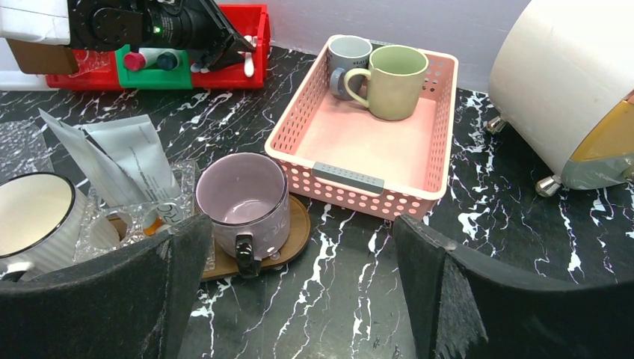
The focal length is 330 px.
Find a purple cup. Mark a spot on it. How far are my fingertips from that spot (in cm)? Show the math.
Where the fingertips would meet: at (300, 221), depth ≈ 14.9 cm
Purple cup: at (243, 182), depth ≈ 36.0 cm
Ahead = object depth − fingertip depth = 36.0 − 14.9 = 21.1 cm
Right of the fingertips ≈ -7.5 cm
Down from the fingertips ≈ -1.8 cm
Straight-line distance = √(ahead² + right² + down²) = √(21.1² + (-7.5)² + (-1.8)²) = 22.5 cm
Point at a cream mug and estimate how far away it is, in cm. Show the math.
Position in the image: (399, 63)
Edges: (373, 114), (396, 45)
Size in pixels = √((396 − 373)² + (114 − 45)²) = 73 px
Actual size ≈ 11.2 cm
Depth = focal length × actual size / size in pixels = 330 × 11.2 / 73 = 50.6 cm
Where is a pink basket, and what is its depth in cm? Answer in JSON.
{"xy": [366, 164], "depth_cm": 47.3}
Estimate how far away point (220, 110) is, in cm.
54.8
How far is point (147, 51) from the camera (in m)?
0.552
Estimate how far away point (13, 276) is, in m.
0.260
